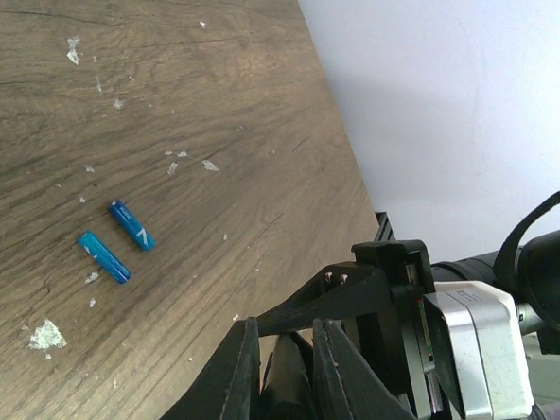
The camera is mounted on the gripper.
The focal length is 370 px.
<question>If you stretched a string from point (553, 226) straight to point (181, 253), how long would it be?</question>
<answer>about 0.675 m</answer>
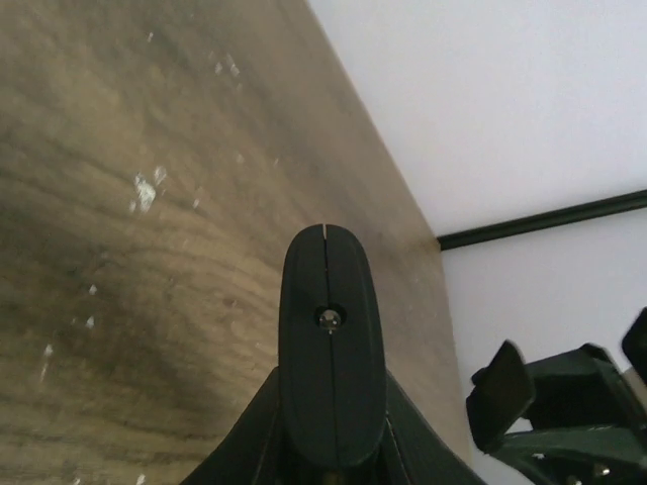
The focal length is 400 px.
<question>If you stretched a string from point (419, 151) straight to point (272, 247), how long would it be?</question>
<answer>about 0.536 m</answer>
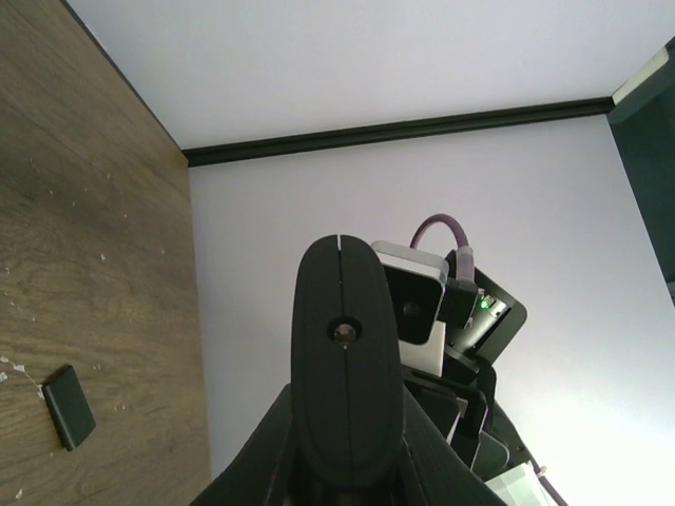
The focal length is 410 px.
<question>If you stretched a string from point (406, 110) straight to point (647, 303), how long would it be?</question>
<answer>about 0.630 m</answer>
